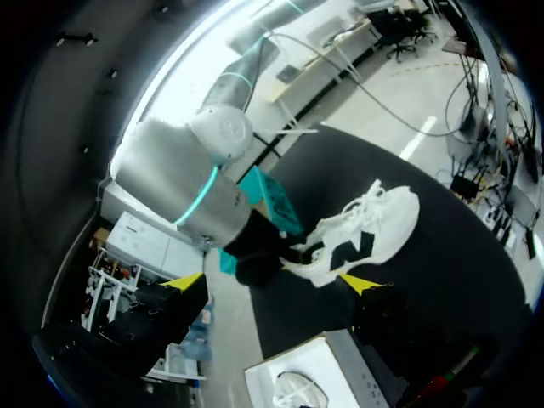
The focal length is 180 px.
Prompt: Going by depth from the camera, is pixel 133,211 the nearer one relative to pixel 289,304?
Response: no

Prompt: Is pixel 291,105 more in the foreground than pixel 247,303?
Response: no

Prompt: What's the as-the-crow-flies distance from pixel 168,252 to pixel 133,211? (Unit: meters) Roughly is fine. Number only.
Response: 1.1

